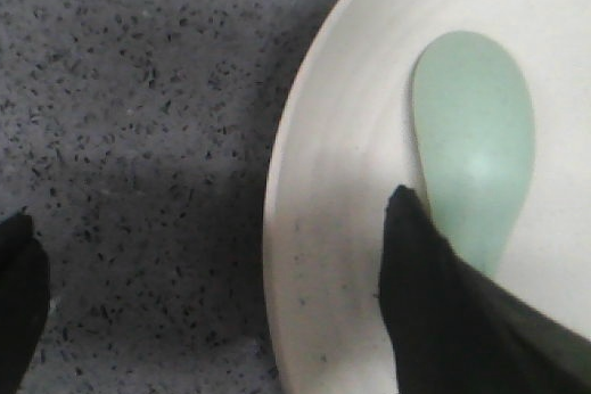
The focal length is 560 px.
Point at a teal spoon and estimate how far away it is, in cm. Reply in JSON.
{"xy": [470, 98], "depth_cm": 16.4}
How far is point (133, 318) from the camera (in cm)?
16.5
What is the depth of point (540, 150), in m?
0.18
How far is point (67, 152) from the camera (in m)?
0.17
